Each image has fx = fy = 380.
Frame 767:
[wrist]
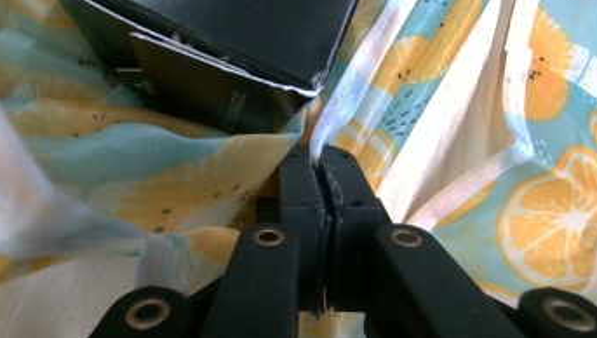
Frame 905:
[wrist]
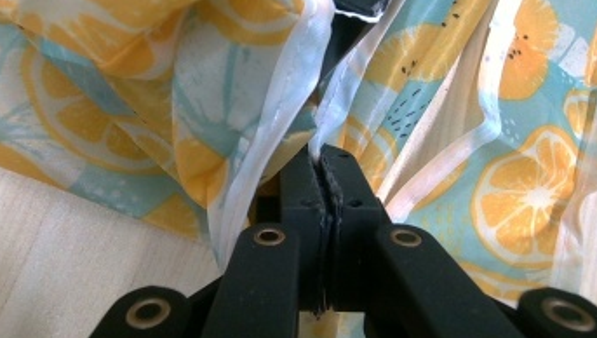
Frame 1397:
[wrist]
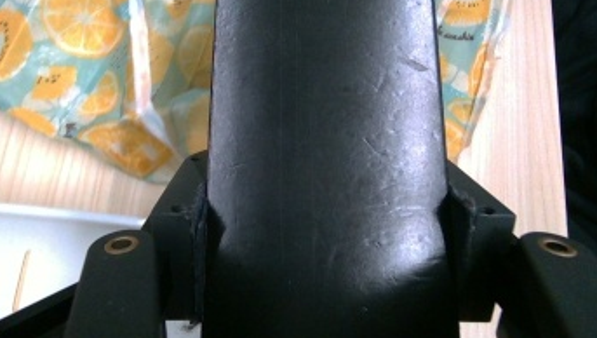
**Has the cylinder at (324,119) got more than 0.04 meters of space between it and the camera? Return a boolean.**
true

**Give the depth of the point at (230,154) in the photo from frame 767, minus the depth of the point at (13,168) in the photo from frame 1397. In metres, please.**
-0.146 meters

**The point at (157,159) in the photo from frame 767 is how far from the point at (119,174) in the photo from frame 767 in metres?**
0.010 meters

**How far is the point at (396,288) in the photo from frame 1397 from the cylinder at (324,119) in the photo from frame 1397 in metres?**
0.037 meters

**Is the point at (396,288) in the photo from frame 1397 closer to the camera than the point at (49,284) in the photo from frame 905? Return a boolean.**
true

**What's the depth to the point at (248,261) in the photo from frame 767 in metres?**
0.065 meters

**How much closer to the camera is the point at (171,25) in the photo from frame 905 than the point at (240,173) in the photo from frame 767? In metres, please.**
0.027 meters

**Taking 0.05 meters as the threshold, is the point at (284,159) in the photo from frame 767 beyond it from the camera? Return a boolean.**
true

